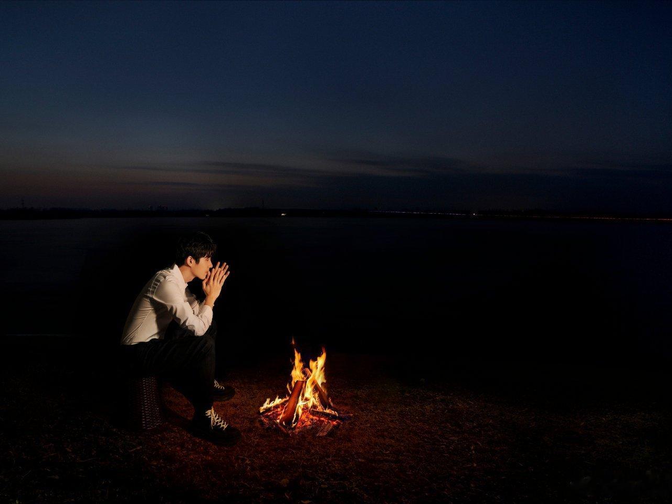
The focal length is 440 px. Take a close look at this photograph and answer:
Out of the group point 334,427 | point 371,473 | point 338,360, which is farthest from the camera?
point 338,360

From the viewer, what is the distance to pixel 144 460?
4.11 meters

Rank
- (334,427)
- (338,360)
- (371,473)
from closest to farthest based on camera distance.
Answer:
(371,473) < (334,427) < (338,360)

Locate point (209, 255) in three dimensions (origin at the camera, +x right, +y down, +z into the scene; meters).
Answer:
(-1.34, 0.04, 4.70)

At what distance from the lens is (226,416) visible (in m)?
5.18

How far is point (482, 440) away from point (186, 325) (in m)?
3.30

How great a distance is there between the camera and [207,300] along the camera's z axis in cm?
447

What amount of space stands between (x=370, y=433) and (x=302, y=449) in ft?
2.57

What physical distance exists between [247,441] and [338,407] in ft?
4.14

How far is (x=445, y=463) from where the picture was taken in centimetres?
427

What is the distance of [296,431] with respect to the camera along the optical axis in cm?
480

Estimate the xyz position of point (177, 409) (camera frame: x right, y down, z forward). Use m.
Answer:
(-1.86, 1.85, 5.24)

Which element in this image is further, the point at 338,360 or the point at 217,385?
the point at 338,360

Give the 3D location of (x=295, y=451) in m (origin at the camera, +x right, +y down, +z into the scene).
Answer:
(-0.40, 2.00, 4.42)

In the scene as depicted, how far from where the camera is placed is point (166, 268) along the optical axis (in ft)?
15.1

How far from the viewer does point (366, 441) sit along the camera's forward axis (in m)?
4.64

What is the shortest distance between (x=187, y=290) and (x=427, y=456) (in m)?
3.23

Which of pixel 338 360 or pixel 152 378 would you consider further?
pixel 338 360

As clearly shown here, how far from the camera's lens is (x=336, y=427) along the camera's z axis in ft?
16.1

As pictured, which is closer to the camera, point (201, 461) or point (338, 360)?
point (201, 461)

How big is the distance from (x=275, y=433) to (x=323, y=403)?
727 millimetres

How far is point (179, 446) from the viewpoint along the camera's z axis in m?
4.40

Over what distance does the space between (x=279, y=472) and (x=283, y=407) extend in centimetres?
120
